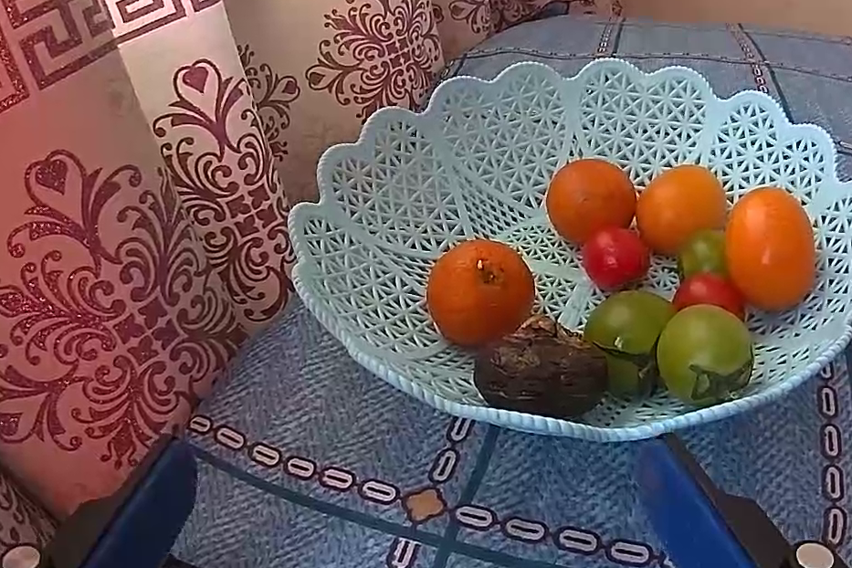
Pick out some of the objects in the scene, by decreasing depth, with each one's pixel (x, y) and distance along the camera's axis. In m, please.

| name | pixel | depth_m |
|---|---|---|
| orange fruit | [584, 197] | 0.217 |
| orange fruit | [684, 201] | 0.204 |
| red tomato | [613, 257] | 0.200 |
| orange fruit | [480, 291] | 0.188 |
| green tomato | [703, 252] | 0.186 |
| red tomato | [699, 289] | 0.168 |
| green tomato | [627, 322] | 0.163 |
| green tomato | [630, 378] | 0.161 |
| orange fruit | [769, 242] | 0.154 |
| brown taro root | [543, 367] | 0.145 |
| green tomato | [705, 355] | 0.131 |

